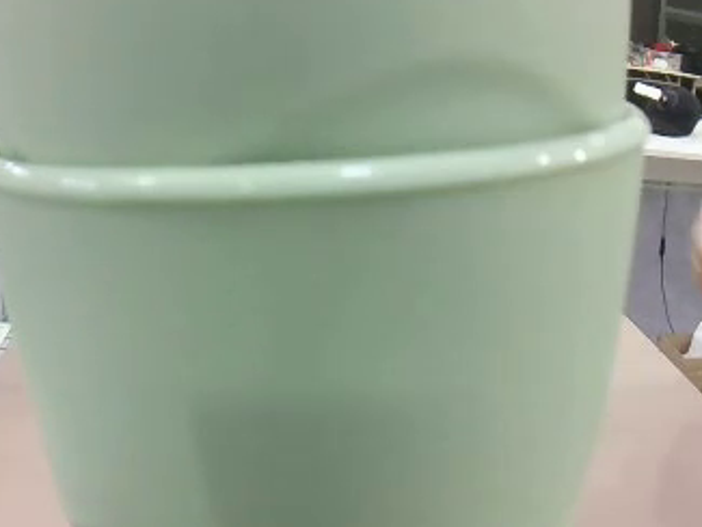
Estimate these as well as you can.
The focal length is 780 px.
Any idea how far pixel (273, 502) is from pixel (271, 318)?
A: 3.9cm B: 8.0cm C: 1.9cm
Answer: C
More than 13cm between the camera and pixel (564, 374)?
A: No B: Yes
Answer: A
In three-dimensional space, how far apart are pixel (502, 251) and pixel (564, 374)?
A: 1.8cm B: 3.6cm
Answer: A
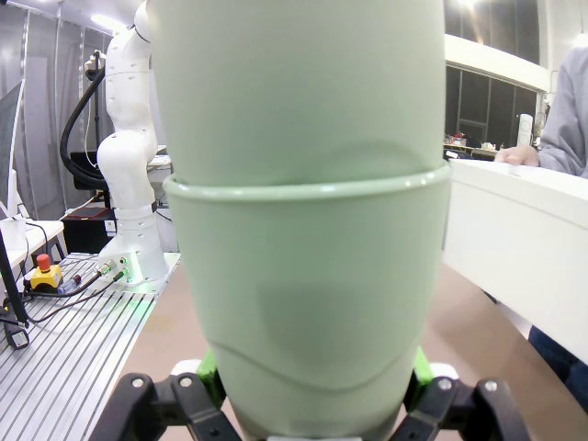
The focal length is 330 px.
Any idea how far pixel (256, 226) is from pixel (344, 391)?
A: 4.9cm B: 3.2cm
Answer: A
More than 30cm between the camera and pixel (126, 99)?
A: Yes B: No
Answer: A
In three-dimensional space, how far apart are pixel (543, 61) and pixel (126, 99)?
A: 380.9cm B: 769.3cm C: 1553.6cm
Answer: B
